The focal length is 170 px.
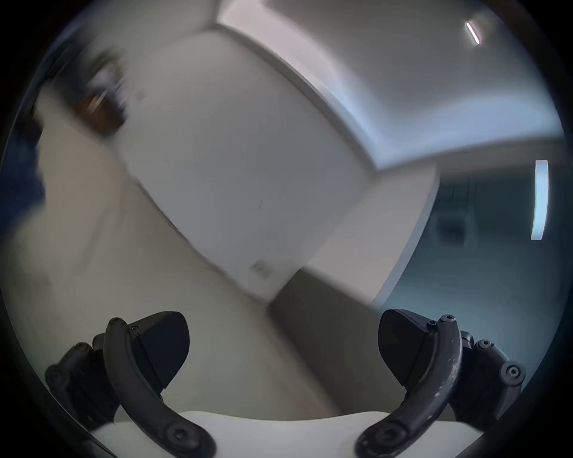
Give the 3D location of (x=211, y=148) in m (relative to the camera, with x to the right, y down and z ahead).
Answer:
(-0.636, -0.686, 1.233)

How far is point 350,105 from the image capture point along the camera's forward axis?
161.5cm

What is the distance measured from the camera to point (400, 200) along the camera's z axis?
111.1 cm

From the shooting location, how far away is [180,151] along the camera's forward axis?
3.767 ft

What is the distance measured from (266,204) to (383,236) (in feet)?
3.098

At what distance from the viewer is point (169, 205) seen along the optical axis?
45.49 inches

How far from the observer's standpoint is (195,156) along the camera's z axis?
1.196 metres

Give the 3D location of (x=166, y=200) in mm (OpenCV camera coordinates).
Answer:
(-975, -234, 1144)

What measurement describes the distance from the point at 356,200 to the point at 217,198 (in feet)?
4.440

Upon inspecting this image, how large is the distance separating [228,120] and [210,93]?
40.6 centimetres

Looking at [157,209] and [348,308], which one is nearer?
[348,308]

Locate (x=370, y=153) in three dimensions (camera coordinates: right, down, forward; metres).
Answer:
(0.932, -0.850, 1.609)

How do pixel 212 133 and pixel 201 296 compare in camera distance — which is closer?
pixel 201 296

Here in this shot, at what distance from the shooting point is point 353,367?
49.4 centimetres

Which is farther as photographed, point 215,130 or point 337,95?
point 337,95

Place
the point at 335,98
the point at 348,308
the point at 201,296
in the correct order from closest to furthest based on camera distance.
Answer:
the point at 201,296 → the point at 348,308 → the point at 335,98

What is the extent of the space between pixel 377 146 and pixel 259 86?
1.518 meters

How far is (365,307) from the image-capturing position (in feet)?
2.223

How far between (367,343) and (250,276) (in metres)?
1.068

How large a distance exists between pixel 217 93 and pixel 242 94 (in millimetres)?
250

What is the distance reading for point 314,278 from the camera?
3.844 ft

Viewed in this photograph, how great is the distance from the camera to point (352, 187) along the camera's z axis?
1.672 meters

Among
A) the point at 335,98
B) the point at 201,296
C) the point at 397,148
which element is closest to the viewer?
the point at 201,296
